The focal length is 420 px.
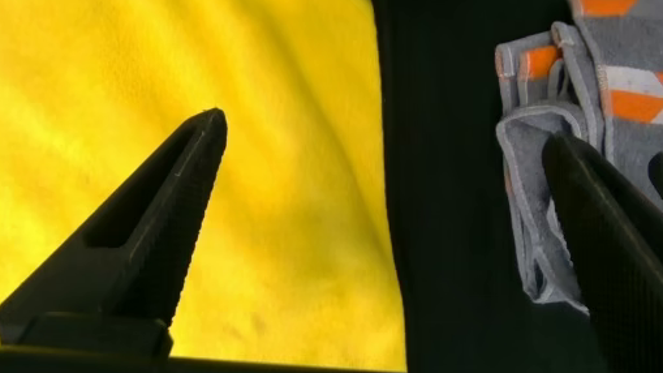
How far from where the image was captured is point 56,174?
23.1 cm

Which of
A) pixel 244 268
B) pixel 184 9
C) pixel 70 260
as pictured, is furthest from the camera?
pixel 244 268

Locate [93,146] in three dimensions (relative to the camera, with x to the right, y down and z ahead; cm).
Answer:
(-13.1, -2.2, 23.2)

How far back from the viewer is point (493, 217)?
0.275 metres

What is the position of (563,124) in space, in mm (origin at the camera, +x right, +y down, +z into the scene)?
(137, -37, 244)

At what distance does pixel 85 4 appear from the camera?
0.221 meters

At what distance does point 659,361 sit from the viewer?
7.4cm

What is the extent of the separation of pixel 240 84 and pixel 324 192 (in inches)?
3.14

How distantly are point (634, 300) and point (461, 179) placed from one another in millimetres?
193

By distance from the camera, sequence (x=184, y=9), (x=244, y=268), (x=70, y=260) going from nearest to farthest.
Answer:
(x=70, y=260) → (x=184, y=9) → (x=244, y=268)

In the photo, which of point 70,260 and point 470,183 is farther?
point 470,183

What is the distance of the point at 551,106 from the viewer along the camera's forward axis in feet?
0.771

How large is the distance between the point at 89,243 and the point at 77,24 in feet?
0.642

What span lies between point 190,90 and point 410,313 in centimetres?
19.2

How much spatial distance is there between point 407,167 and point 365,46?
0.078 m

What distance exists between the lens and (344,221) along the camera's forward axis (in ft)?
0.849

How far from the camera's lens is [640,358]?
0.079m

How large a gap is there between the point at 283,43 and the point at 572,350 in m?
0.281

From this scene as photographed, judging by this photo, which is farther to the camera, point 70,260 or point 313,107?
point 313,107

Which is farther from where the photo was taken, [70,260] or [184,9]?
[184,9]

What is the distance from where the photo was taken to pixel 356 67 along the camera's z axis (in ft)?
0.824

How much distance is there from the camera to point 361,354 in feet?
0.882

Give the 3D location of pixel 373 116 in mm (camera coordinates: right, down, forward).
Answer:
(26, -43, 256)
